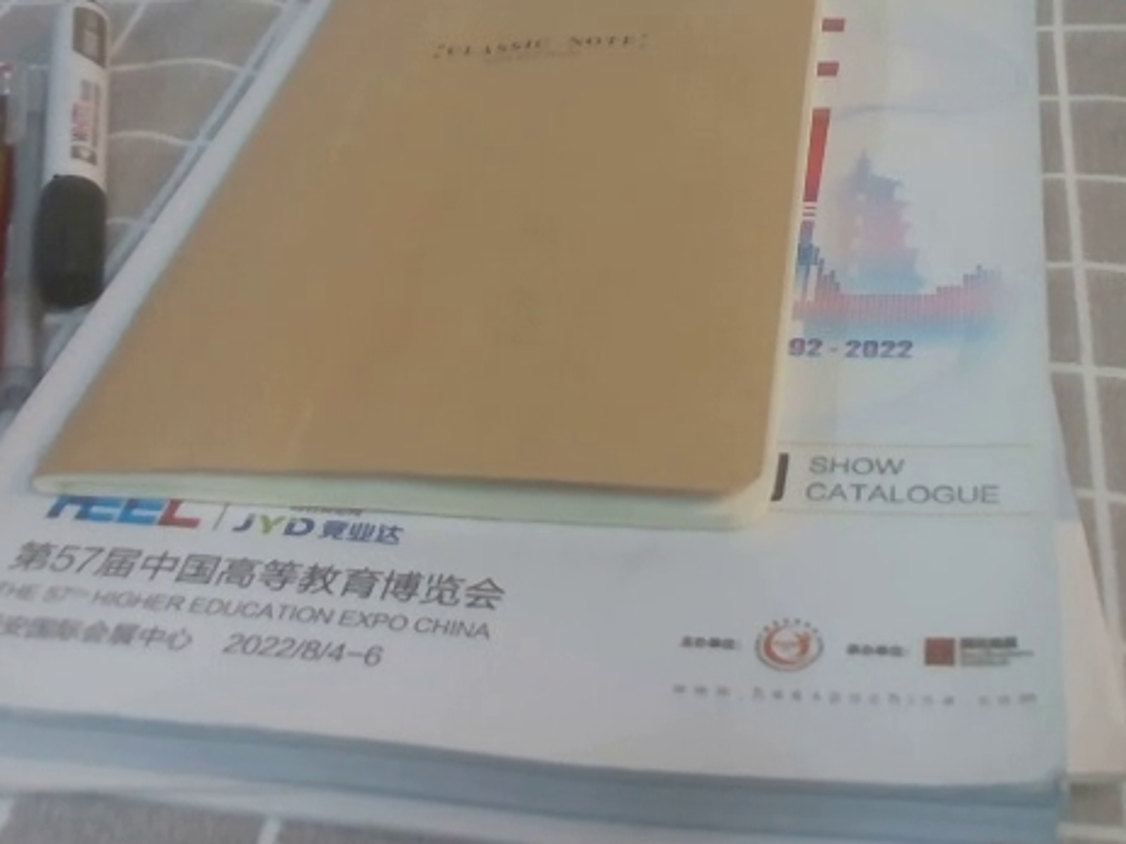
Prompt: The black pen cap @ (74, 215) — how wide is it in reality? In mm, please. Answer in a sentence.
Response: The width across the black pen cap @ (74, 215) works out to 17 millimeters.

